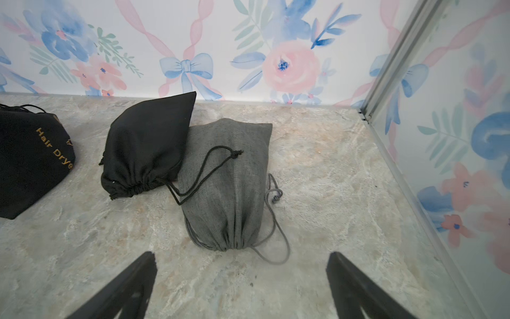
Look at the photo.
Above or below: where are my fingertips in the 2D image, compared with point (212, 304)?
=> above
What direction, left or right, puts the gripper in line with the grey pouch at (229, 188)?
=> left
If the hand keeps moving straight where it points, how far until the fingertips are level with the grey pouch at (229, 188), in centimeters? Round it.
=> about 17 cm
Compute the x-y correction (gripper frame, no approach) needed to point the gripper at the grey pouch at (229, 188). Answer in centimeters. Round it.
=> left 3 cm and down 8 cm
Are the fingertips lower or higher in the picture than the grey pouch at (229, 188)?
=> lower
